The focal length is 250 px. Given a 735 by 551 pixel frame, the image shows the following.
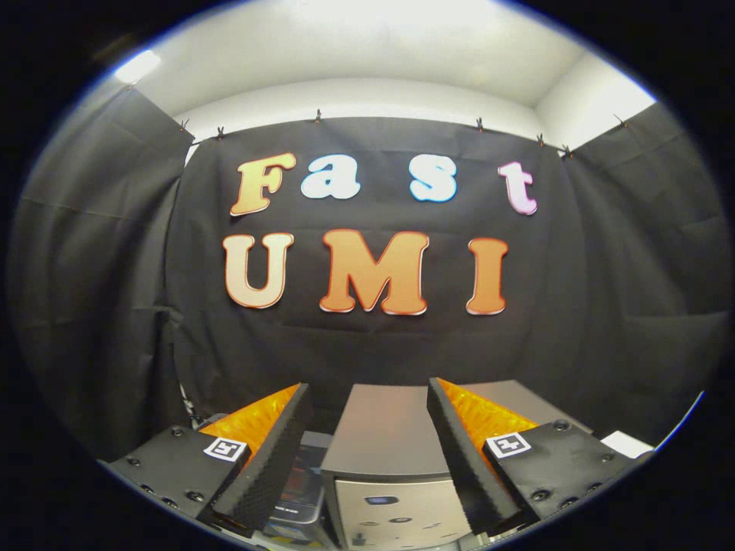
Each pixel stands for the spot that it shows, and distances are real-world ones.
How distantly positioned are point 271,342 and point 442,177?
3.394 feet

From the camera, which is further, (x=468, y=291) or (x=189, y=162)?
(x=189, y=162)

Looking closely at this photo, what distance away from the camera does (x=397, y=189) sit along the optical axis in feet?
3.07

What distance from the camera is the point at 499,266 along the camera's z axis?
2.823ft

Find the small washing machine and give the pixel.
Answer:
[387, 429]

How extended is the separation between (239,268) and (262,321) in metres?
0.27

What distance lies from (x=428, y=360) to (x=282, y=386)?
60.3 centimetres

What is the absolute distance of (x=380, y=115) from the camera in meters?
1.08

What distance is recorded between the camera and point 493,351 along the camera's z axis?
83.0cm

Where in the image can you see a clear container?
[302, 478]

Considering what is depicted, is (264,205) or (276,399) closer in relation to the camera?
(276,399)

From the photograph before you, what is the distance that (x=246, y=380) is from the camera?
0.92 m

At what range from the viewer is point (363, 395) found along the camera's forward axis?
467 mm

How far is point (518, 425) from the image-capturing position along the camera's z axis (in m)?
0.07

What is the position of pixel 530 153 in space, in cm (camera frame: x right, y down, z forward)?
(82.8, -73.4, 93.9)

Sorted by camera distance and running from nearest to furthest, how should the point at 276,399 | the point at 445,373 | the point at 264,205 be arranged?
the point at 276,399
the point at 445,373
the point at 264,205

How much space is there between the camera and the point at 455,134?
0.99m

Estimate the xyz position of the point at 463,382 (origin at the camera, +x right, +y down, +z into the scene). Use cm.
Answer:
(36.9, 46.6, 83.0)

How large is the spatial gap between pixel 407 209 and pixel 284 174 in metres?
0.58
